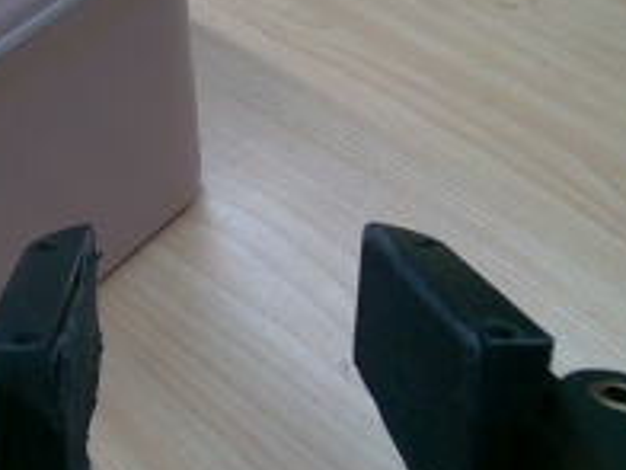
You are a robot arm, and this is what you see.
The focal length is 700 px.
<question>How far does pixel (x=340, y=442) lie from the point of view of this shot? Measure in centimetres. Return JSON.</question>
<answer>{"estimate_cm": 23.8}</answer>
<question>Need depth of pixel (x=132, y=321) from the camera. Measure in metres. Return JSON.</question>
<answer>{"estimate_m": 0.254}</answer>
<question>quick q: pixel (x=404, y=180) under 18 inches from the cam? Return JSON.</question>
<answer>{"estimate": true}</answer>
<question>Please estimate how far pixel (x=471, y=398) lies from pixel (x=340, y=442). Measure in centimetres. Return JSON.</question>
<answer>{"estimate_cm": 17.0}</answer>
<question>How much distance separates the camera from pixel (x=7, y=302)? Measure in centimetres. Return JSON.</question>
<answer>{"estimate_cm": 7.7}</answer>
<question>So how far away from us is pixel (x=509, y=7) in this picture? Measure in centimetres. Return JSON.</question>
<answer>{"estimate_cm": 35.2}</answer>
